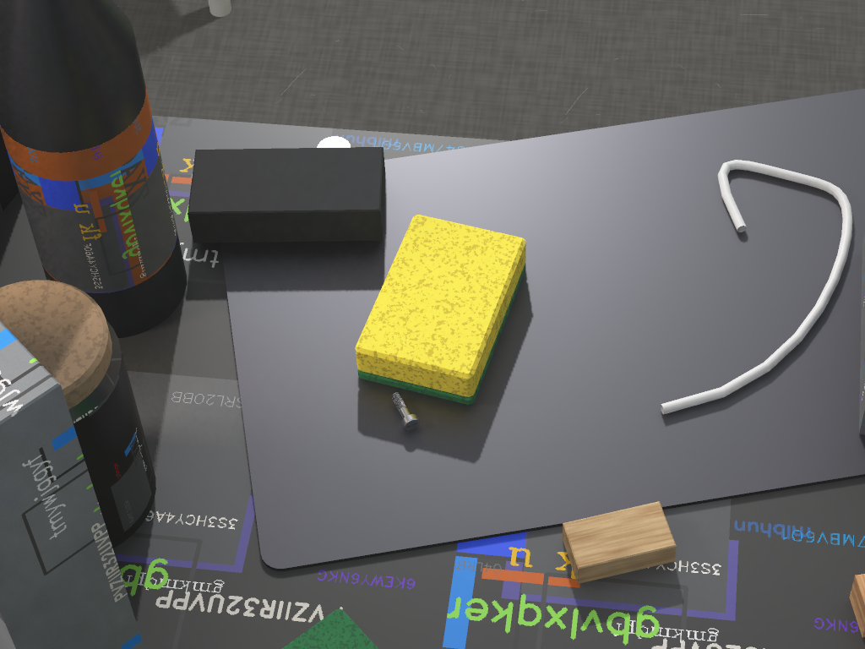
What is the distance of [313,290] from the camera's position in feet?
3.588

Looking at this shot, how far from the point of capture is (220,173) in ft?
3.656

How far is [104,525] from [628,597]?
29.5 cm

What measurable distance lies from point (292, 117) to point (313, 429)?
4.580ft

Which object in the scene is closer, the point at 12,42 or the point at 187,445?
the point at 12,42

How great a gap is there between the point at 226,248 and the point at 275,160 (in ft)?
0.189

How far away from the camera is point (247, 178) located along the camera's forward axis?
1.111 meters

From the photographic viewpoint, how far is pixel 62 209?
3.274 ft

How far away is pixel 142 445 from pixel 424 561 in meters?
0.153

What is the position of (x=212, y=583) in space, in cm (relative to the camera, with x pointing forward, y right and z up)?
(98.2, -11.1, -13.0)

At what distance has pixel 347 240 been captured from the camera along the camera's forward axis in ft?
3.653

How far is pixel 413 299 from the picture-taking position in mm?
1053

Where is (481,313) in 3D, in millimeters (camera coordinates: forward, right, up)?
(1045, 26, 6)

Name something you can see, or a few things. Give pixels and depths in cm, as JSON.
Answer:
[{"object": "block", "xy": [618, 542], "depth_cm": 96.9}, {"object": "box", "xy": [287, 194], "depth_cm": 110.3}]

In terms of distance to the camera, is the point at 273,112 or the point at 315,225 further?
the point at 273,112

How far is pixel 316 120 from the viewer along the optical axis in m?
2.388

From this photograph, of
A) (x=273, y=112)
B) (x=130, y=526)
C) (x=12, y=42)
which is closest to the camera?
(x=12, y=42)

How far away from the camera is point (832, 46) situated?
7.979ft
